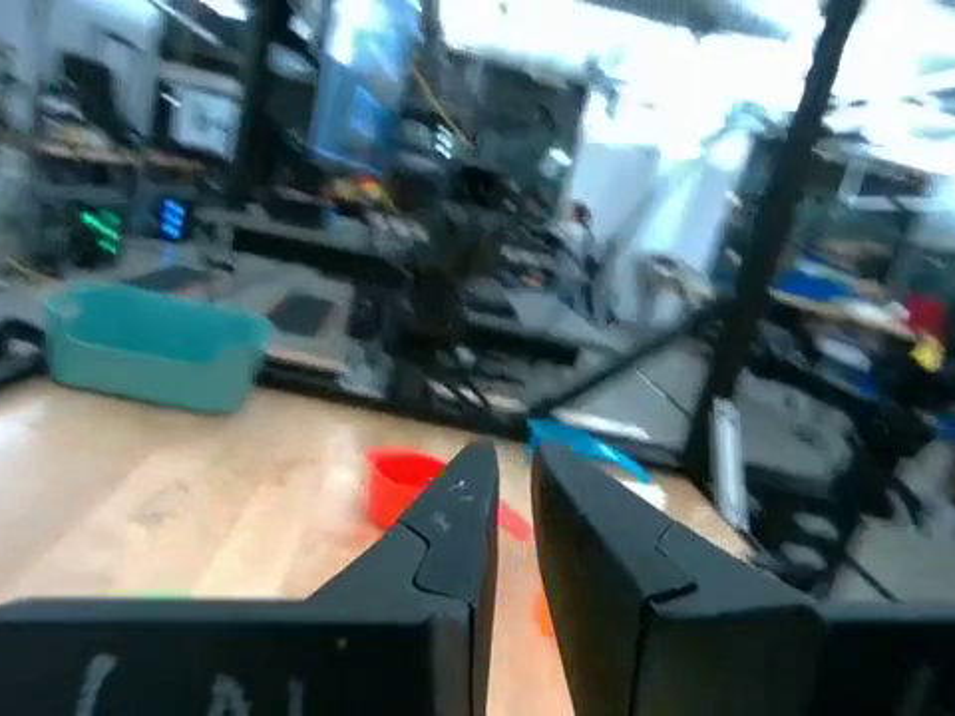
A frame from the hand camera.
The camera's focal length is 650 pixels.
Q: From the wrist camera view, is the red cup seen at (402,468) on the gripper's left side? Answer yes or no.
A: Yes.
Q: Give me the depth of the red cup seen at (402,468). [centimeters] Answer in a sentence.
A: The distance between the lens and the red cup seen at (402,468) is 54.1 cm.
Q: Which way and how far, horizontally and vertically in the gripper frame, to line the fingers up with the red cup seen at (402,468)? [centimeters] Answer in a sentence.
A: The sideways and vertical offset from the gripper's axis to the red cup seen at (402,468) is 5.2 cm left and 21.1 cm down.
